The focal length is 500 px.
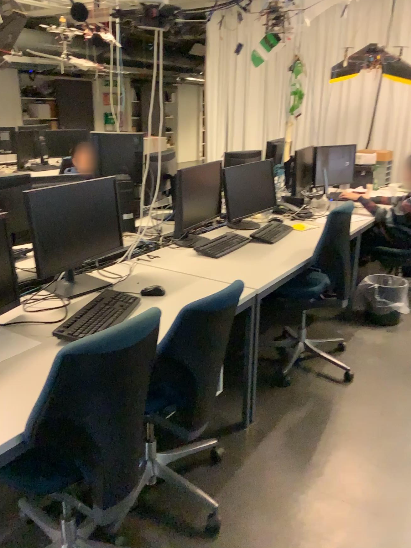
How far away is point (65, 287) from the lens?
220cm

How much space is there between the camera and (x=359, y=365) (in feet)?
10.3

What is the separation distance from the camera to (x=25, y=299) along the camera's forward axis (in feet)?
6.92

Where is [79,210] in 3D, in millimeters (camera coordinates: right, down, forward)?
(-562, -284, 2220)

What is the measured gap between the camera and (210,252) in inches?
112

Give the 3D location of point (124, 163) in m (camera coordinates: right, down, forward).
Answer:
(-0.53, -0.72, 3.21)

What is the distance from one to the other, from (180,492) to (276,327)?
1676mm

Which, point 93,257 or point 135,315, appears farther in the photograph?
point 93,257

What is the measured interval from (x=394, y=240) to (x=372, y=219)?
24cm

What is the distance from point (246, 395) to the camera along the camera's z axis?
252 centimetres

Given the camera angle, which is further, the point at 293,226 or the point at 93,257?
the point at 293,226

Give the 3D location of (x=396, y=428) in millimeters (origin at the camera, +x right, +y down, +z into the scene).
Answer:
(955, 773, 2509)

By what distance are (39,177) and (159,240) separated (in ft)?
2.74

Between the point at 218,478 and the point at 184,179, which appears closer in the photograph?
the point at 218,478

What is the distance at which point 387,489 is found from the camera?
83.1 inches

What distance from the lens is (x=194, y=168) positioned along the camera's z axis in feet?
9.67

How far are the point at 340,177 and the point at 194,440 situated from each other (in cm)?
317

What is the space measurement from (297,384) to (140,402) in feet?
5.51

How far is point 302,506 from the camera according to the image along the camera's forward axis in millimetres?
2022

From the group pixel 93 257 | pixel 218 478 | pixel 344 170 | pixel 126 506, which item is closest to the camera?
pixel 126 506

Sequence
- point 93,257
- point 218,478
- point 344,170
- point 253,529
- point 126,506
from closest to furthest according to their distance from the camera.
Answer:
point 126,506
point 253,529
point 218,478
point 93,257
point 344,170

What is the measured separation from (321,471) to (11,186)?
1922 millimetres

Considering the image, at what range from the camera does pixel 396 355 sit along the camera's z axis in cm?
327
